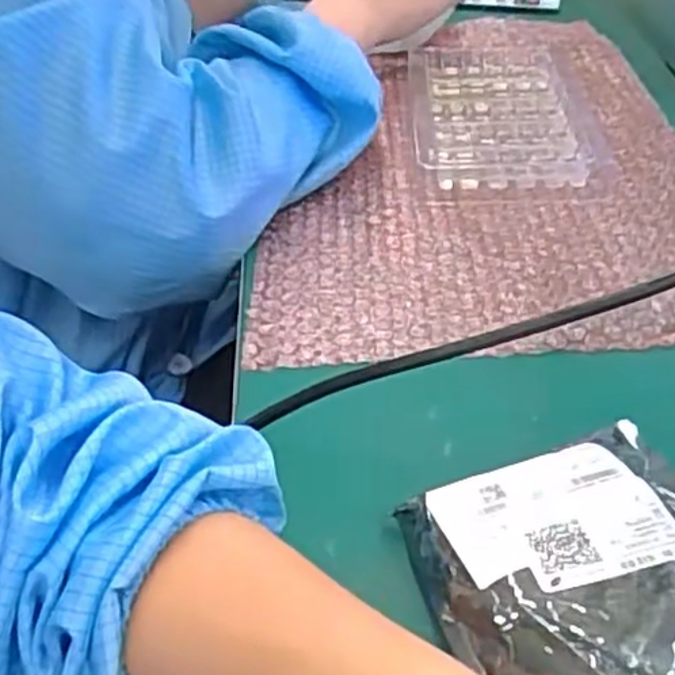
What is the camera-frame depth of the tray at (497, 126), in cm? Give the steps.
Edges: (409, 133), (600, 134)
True span parallel to the image plane ≈ 14.4 cm
Span in pixels = √((600 − 409)² + (134 − 133)²) = 191 px
Focal length ≈ 830 px
Distance = focal length × true span / span in pixels = 830 × 14.4 / 191 = 62.6 cm
